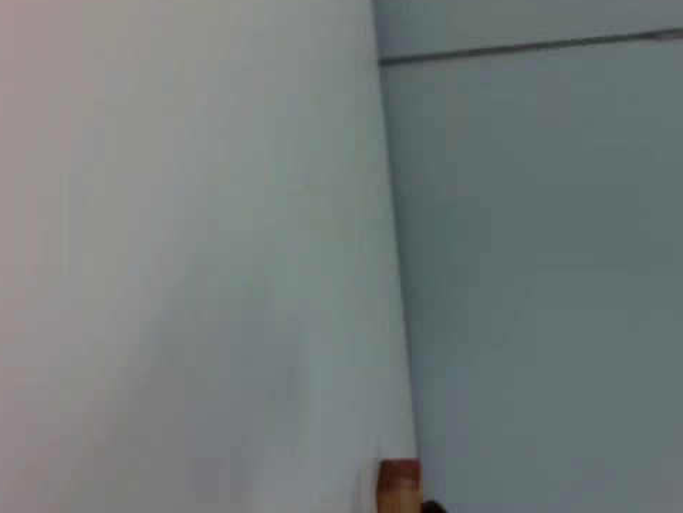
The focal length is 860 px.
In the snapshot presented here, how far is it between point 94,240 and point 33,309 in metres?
0.015

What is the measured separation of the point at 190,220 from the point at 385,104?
16.86 inches

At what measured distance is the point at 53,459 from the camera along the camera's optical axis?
0.075m

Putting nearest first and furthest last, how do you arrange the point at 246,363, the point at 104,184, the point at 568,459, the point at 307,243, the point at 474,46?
1. the point at 104,184
2. the point at 246,363
3. the point at 307,243
4. the point at 474,46
5. the point at 568,459

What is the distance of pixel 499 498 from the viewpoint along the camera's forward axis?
0.638 metres

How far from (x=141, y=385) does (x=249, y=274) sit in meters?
0.057

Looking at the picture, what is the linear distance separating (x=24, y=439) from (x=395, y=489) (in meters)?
0.267

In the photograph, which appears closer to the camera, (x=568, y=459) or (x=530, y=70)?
(x=530, y=70)

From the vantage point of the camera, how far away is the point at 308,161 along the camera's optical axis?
0.229 metres

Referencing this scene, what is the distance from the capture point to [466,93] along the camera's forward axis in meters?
0.525

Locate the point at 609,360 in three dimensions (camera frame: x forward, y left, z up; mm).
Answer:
(584, -180, -70)

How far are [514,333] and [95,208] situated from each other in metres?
0.518

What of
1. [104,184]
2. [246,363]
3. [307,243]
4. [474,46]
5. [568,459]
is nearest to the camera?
[104,184]

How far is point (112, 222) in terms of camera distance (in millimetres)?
92

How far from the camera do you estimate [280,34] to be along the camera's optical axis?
201mm

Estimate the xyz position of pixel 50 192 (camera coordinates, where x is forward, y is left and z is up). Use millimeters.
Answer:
(78, 26, 6)

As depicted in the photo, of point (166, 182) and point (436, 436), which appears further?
point (436, 436)

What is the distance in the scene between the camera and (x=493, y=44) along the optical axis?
507 mm

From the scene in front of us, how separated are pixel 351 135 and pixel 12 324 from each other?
28.1 cm

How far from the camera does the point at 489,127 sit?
0.531 m

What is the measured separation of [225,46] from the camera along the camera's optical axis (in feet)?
0.480

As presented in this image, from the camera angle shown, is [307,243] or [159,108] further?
[307,243]

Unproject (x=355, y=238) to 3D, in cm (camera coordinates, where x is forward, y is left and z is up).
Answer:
(33.4, -0.5, 0.7)
